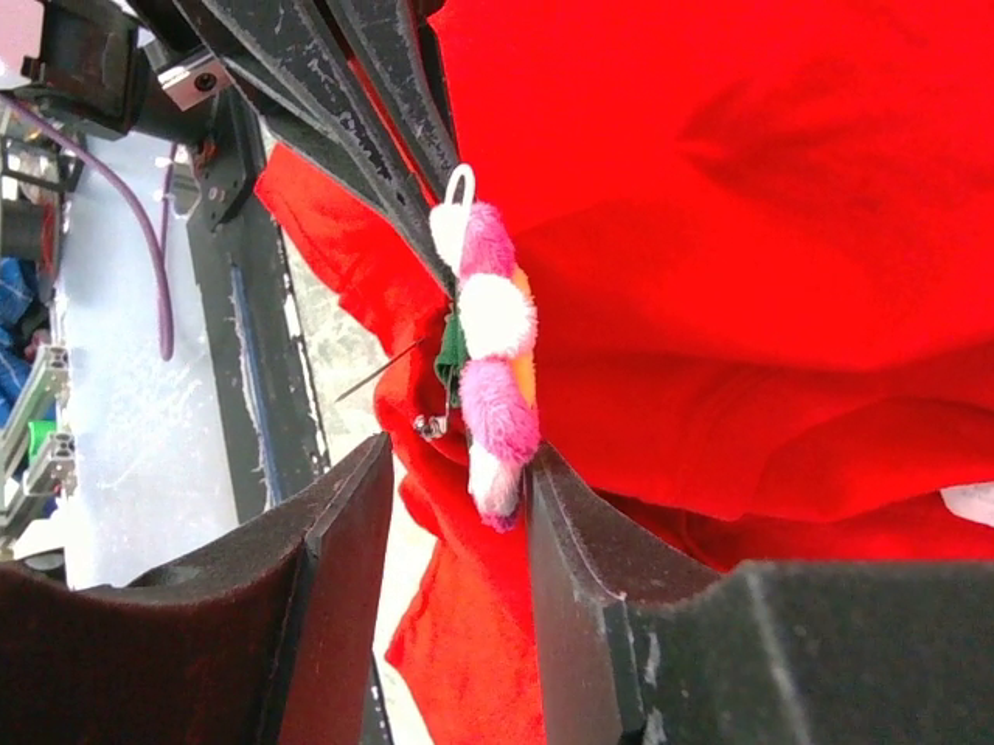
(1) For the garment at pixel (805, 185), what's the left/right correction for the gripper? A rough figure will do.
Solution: 11 centimetres right
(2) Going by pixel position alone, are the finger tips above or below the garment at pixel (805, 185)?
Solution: below
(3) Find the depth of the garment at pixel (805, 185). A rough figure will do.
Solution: 21 centimetres
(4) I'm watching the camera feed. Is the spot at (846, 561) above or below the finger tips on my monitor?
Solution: below
